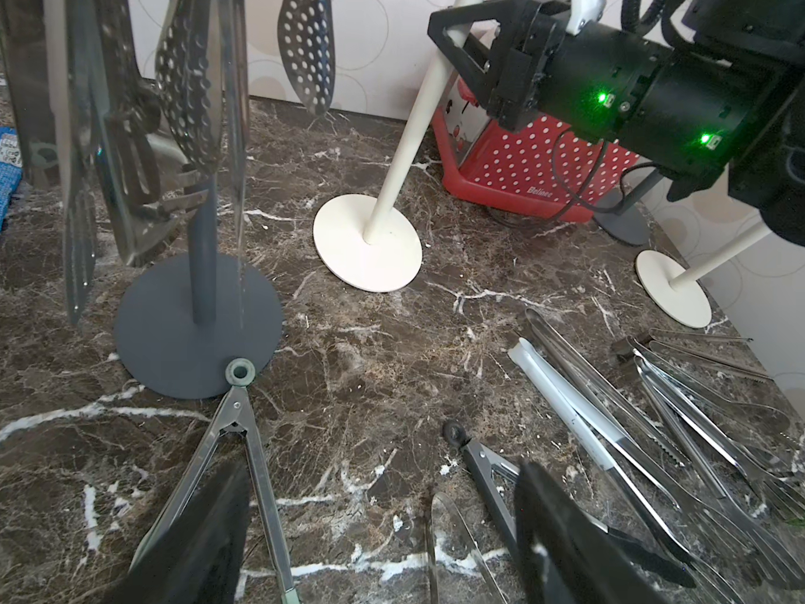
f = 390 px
**In gripper coordinates, how is the cream rack pole seen at (415, 138) offset from the fingertips in cm? A rough figure will do. Spell it out.**
Right by three centimetres, up by two centimetres, forward by thirty-one centimetres

